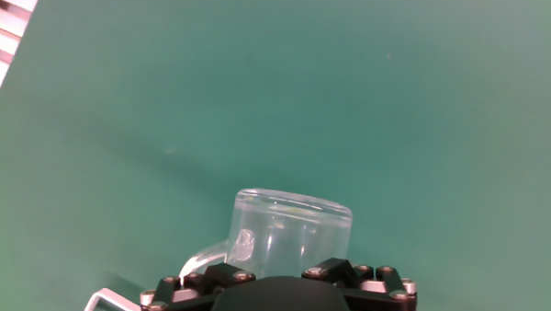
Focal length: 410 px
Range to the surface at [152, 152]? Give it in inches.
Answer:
about 13.3 inches
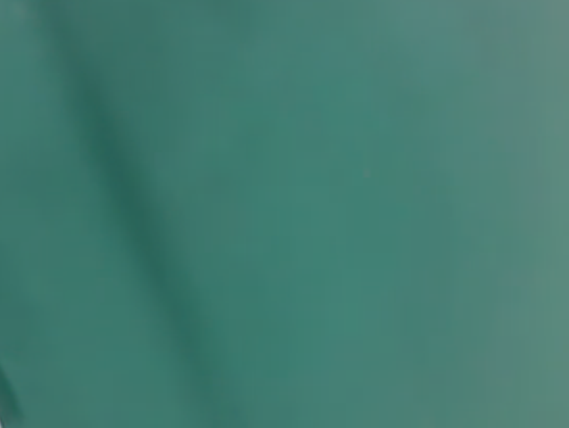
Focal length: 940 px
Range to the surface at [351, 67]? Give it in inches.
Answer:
about 19.1 inches
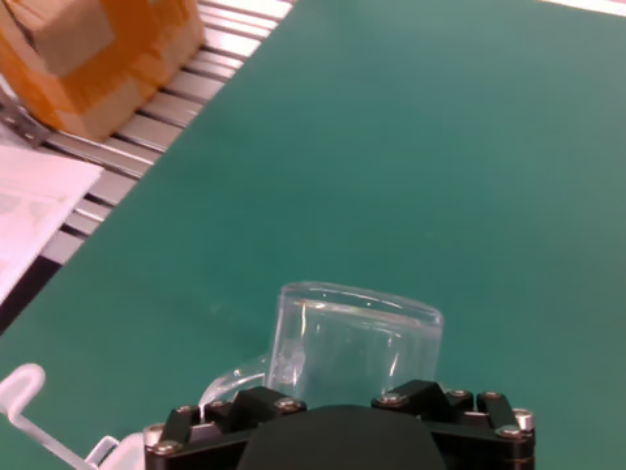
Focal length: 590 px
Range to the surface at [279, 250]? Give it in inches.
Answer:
about 20.7 inches
